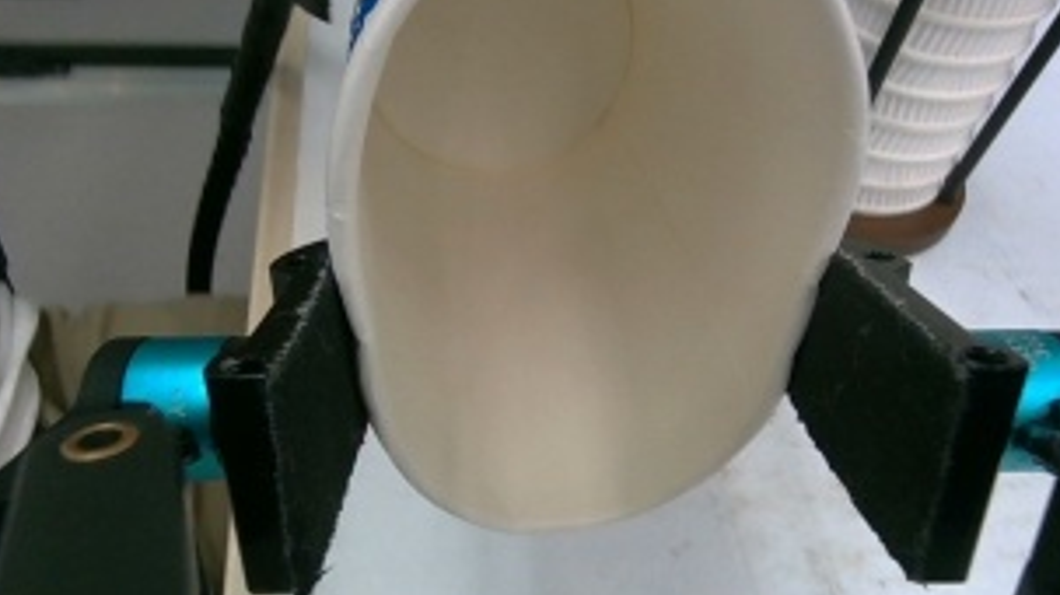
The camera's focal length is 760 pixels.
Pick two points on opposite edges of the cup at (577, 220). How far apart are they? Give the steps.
Real size ≈ 6.6 cm
Edges: (330, 220), (844, 220)
Apparent size = 844 - 330 = 514 px
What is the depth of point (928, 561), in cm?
8.2
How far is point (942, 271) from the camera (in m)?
0.316
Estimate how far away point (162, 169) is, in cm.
128.3
